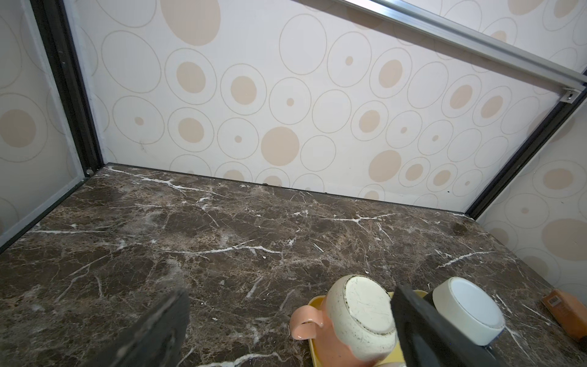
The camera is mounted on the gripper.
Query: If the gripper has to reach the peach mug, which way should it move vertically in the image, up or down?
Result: down
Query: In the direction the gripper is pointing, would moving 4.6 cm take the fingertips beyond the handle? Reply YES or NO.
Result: NO
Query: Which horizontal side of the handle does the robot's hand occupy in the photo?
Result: left
